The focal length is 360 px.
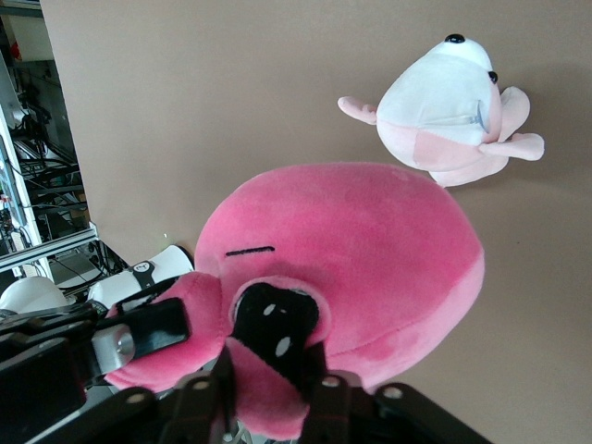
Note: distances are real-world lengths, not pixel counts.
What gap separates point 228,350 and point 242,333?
0.010 metres

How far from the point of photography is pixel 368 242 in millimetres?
161

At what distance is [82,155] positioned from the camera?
1.264m

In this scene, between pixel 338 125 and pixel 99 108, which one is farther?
pixel 99 108

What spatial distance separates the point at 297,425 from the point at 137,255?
4.035ft

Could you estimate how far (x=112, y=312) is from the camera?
0.188 metres

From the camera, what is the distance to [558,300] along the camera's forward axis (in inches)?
16.44

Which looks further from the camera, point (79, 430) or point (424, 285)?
point (424, 285)

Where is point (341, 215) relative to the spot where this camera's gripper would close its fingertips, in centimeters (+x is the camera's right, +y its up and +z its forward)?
(3.1, 6.3, 0.0)

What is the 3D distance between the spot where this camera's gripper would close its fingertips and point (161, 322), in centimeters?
6.1

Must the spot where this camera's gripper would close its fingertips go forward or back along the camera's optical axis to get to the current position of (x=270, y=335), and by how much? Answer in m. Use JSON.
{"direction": "back", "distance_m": 0.030}

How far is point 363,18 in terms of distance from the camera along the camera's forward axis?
0.460 meters

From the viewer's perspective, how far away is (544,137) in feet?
1.232

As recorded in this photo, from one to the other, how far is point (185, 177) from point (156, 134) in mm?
136

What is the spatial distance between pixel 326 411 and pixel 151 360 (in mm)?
115

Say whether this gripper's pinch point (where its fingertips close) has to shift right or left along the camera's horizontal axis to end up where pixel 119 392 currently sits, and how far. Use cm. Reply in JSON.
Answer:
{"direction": "left", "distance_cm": 4.4}

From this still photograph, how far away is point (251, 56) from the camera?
23.75 inches

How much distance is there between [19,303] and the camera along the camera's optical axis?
715 mm

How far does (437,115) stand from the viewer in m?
0.277

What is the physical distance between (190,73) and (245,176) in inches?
9.42

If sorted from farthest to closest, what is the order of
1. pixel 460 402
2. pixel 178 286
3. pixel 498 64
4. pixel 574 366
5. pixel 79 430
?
pixel 460 402, pixel 574 366, pixel 498 64, pixel 178 286, pixel 79 430

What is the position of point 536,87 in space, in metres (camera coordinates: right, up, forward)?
(0.246, 0.141, 0.366)

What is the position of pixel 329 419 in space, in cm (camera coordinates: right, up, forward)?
(0.8, -5.0, 9.2)

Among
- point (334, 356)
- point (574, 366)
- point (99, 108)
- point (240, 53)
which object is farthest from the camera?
point (99, 108)

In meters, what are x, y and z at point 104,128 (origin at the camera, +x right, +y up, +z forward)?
(-0.585, 0.288, 1.070)

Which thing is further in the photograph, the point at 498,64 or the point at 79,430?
the point at 498,64

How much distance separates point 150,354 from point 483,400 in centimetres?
53.1
